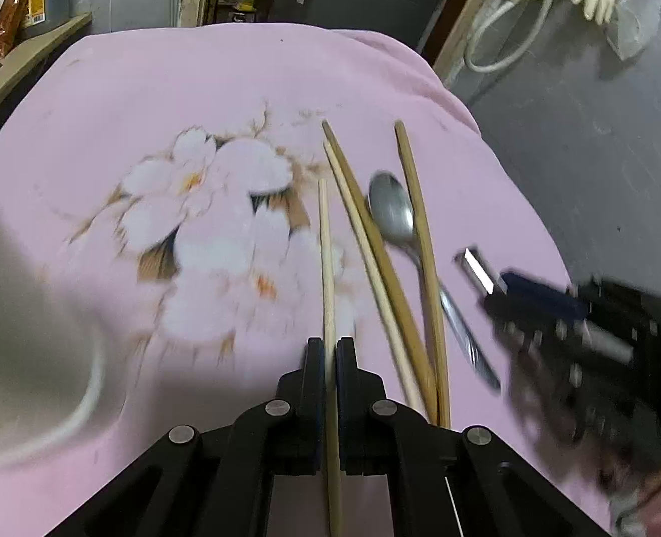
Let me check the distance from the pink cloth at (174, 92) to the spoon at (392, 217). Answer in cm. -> Approximately 19.0 centimetres
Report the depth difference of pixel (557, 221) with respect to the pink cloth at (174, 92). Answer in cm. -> Approximately 42.7 centimetres
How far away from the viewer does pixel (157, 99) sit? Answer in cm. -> Approximately 17.9 centimetres
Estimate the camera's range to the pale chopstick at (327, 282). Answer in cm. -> Approximately 14.5 centimetres
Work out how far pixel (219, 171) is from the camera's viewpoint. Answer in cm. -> Approximately 15.8 centimetres
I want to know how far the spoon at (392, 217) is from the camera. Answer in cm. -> Approximately 16.8 centimetres
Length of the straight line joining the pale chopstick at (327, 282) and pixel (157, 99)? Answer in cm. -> Approximately 18.9 centimetres
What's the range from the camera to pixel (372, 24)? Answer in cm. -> Approximately 84.7 centimetres
